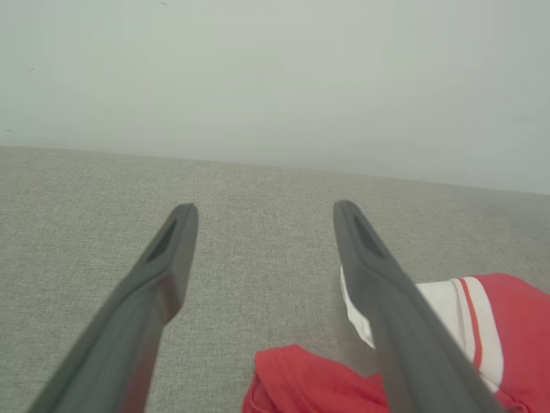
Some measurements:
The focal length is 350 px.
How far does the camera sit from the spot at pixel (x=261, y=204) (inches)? Approx. 14.5 inches.
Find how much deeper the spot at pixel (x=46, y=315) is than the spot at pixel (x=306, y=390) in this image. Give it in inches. Approx. 1.7 inches.
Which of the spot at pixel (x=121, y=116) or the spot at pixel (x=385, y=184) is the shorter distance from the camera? The spot at pixel (x=385, y=184).
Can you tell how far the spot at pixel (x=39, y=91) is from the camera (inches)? Approx. 21.5 inches.
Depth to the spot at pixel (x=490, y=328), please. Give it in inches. Approx. 8.0 inches.
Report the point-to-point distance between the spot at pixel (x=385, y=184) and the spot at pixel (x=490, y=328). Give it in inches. Approx. 10.6 inches.
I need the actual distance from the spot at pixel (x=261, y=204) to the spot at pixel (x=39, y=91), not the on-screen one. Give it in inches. Approx. 17.7 inches.
